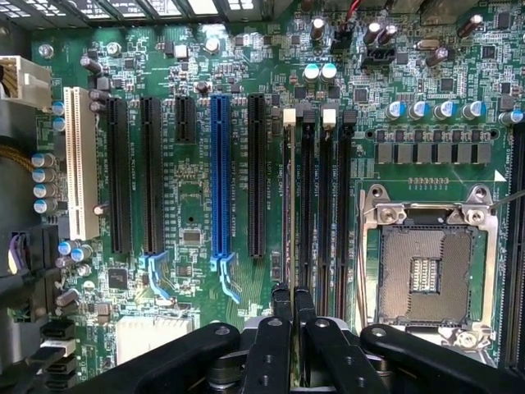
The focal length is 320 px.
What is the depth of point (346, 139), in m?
0.176
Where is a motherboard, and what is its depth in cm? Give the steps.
Location: (325, 149)
Opposite edges: (36, 196), (512, 179)
Size in pixels = √((512 − 36)² + (196 − 179)²) = 476 px
Actual size ≈ 27.2 cm
Distance from the camera = focal length × actual size ÷ size in pixels = 320 × 27.2 ÷ 476 = 18.3 cm
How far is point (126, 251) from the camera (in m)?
0.190
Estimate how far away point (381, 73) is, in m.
0.176
